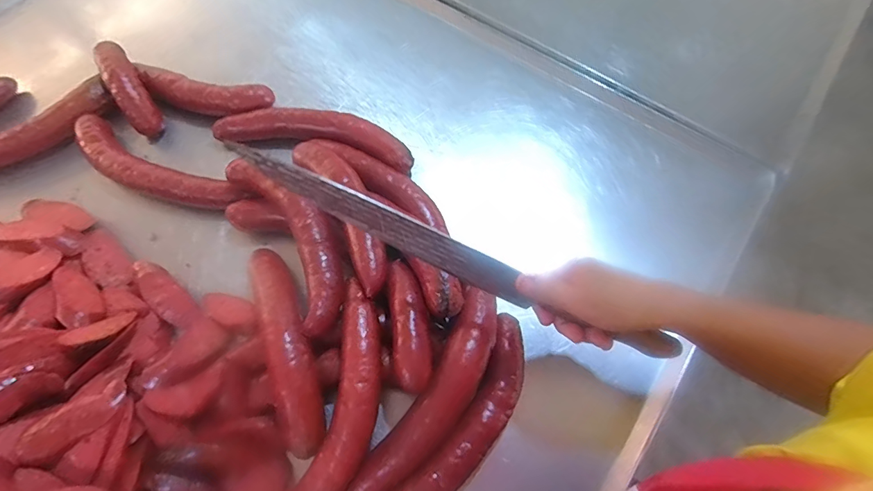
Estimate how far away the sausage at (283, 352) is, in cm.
43.0
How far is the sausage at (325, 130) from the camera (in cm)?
57.0
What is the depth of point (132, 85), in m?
0.553
